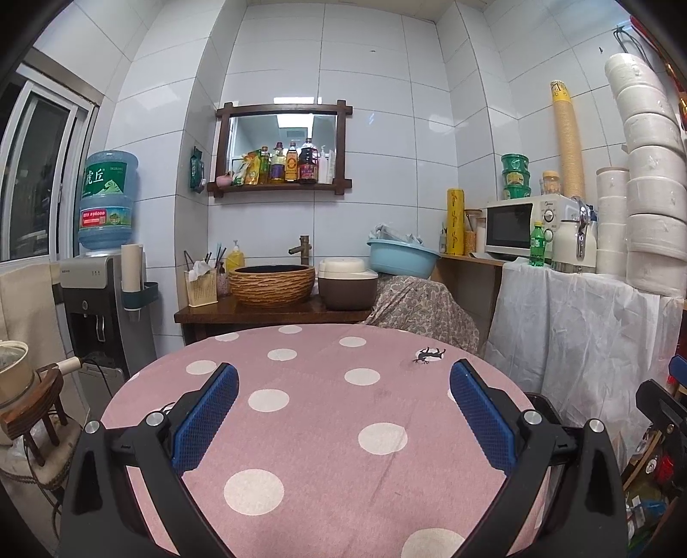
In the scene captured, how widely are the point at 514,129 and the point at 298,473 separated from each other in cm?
173.4

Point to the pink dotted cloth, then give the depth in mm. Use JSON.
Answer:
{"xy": [326, 412], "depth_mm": 382}

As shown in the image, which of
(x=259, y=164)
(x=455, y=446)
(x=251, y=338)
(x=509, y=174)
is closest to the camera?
(x=455, y=446)

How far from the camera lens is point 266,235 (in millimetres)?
1331

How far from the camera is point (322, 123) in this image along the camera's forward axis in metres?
1.272

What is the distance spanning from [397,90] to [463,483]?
5.998ft

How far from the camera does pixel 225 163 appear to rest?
1204 mm

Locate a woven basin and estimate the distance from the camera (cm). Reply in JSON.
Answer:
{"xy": [271, 284], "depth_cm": 96.2}

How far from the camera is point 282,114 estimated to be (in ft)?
4.011

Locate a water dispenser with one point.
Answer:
(98, 296)

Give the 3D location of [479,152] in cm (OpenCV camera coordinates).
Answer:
(75.4, -75.7, 118.8)

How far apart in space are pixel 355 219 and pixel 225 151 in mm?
826

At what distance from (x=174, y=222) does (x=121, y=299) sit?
1.229 feet

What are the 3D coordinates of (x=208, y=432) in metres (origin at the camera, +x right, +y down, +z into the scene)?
(-0.051, 0.054, 0.078)

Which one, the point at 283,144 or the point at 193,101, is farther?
the point at 283,144

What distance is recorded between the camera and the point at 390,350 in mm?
626

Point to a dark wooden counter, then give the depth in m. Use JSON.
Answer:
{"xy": [265, 315], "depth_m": 0.936}

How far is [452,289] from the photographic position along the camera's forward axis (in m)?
1.533

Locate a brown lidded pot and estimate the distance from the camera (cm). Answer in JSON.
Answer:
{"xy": [346, 286], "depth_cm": 95.1}

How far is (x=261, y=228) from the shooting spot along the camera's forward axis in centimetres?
132.0

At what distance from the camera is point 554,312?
610 mm

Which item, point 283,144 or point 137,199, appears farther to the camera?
point 283,144
